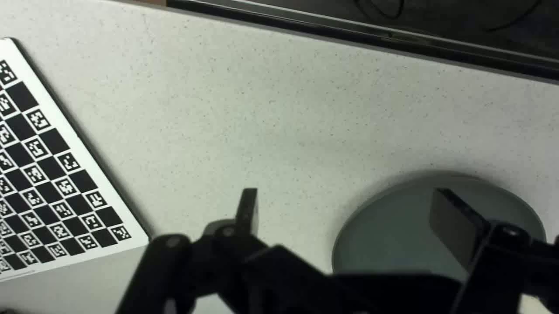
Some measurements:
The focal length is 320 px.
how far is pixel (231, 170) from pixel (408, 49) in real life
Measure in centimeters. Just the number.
25.3
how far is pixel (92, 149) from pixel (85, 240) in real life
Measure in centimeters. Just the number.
16.5
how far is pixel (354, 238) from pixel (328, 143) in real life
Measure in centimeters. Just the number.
15.0
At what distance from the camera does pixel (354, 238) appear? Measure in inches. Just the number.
17.5
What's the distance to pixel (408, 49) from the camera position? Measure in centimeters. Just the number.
34.4
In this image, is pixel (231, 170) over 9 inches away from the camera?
yes
